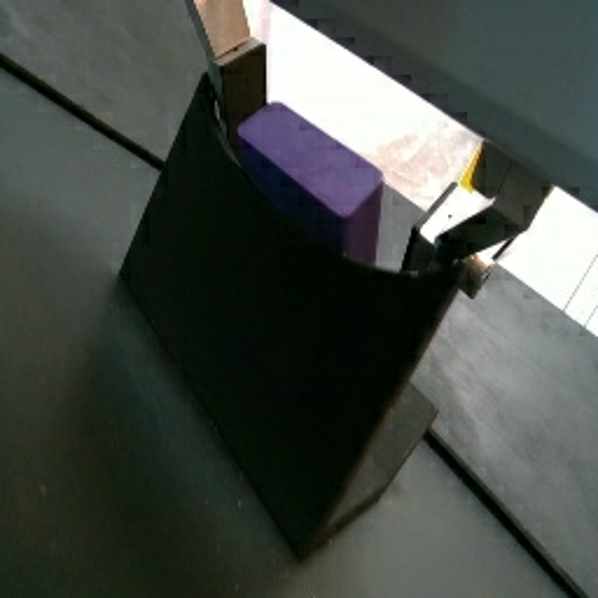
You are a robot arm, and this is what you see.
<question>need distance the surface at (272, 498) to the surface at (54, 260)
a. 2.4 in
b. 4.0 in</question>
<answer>b</answer>
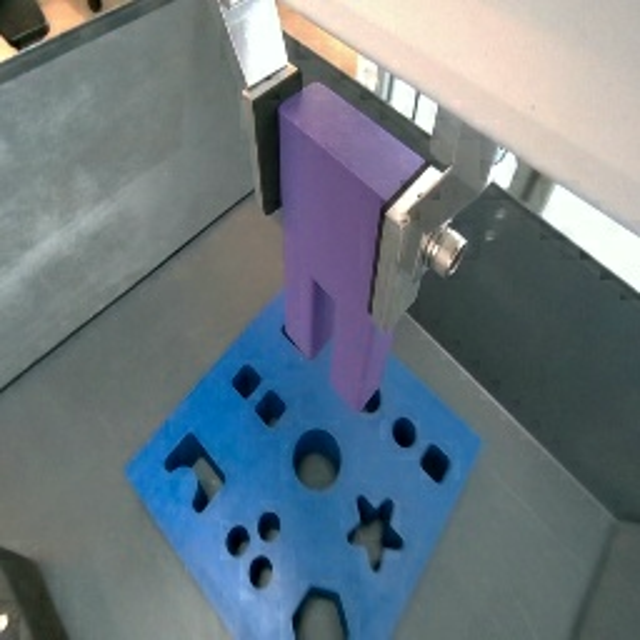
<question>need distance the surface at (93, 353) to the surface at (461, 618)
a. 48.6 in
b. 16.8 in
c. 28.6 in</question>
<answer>b</answer>
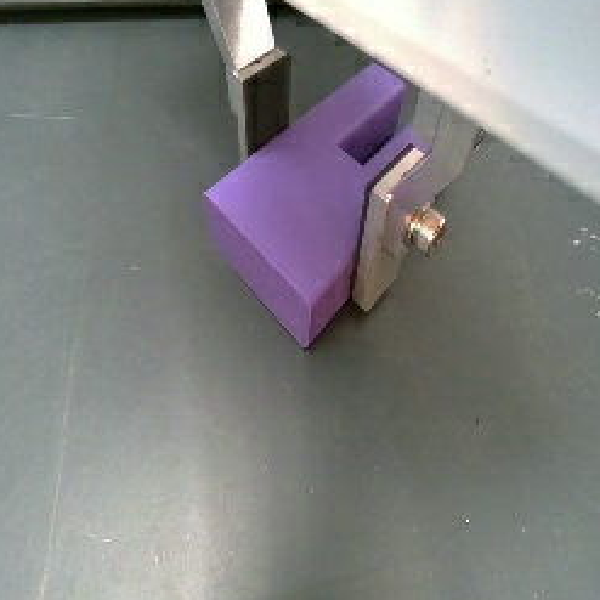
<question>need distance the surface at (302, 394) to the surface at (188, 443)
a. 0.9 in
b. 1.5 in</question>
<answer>b</answer>
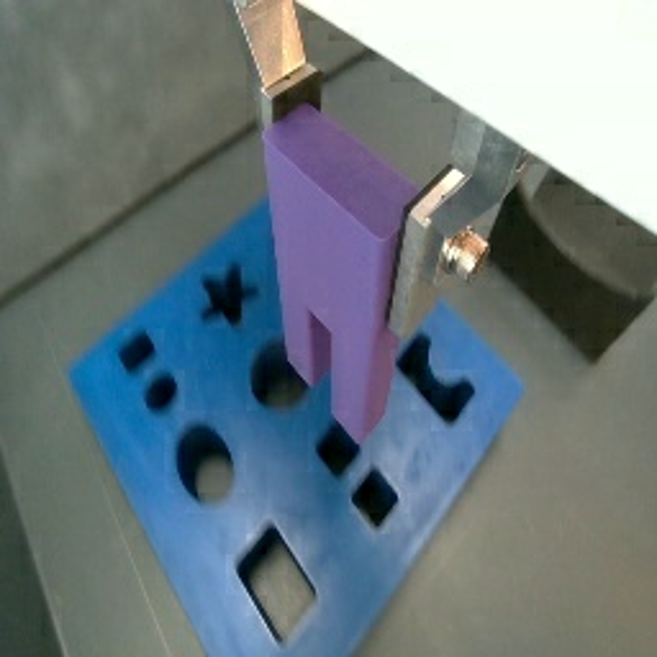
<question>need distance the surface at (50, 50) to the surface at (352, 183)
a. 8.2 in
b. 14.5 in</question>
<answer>b</answer>
